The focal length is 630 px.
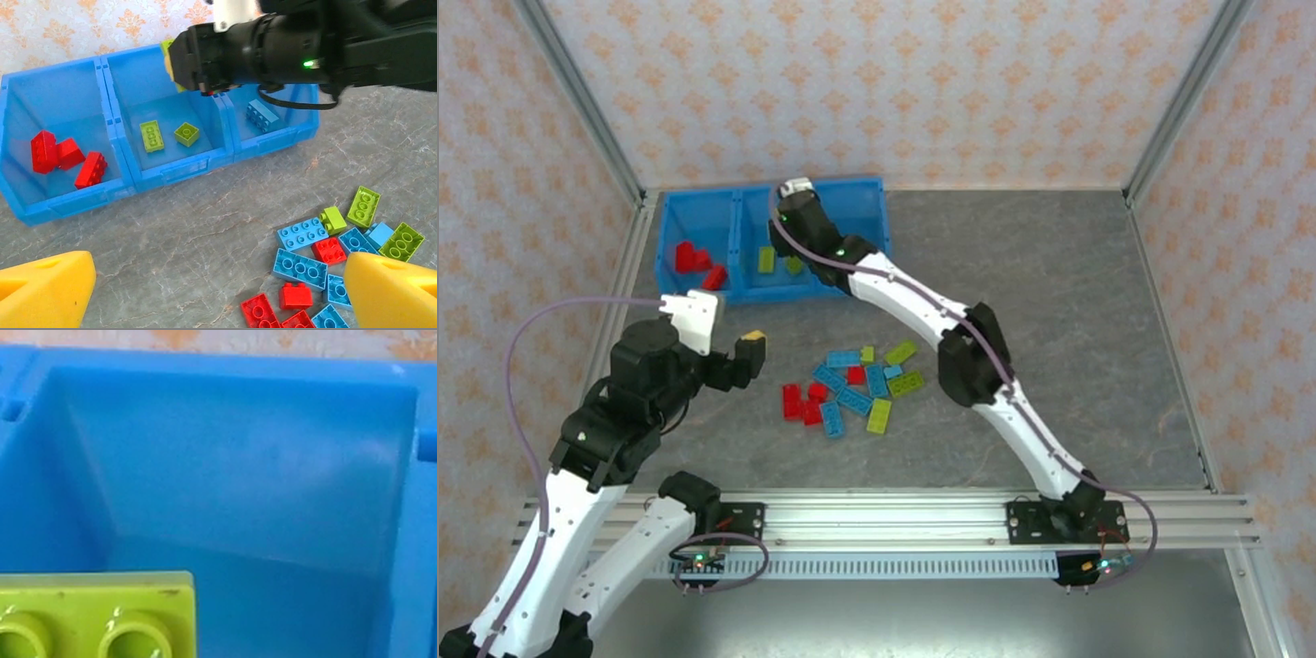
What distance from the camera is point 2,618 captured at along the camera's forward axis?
0.263 feet

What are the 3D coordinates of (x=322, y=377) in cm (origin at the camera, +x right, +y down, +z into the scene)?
(3.3, -3.8, 22.0)

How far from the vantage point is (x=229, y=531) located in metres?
0.297

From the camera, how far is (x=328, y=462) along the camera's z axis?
0.246 m

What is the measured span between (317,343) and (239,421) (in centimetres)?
14.8

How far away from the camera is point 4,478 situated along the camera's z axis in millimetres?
218

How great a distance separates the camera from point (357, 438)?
9.18 inches

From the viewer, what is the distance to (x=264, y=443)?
0.810ft

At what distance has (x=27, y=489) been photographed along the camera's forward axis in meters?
0.235

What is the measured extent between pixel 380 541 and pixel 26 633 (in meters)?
0.213

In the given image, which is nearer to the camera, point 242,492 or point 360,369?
point 360,369

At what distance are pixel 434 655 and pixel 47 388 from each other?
16.4 cm

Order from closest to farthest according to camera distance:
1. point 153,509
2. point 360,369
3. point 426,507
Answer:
point 426,507 → point 360,369 → point 153,509

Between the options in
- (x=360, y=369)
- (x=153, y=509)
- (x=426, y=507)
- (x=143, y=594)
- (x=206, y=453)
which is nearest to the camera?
(x=143, y=594)

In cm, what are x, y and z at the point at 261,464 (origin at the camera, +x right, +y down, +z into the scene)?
(1.6, -1.1, 25.6)

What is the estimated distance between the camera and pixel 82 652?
0.082 meters

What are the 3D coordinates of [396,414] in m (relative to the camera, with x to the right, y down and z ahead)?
(0.057, -0.026, 0.221)

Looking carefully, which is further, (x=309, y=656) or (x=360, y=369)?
(x=309, y=656)

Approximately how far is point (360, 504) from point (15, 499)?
0.439ft

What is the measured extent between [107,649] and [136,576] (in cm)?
1.3

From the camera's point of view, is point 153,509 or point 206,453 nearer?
point 206,453

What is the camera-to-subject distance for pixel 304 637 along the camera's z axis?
10.98 inches

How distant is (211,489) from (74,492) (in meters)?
0.060
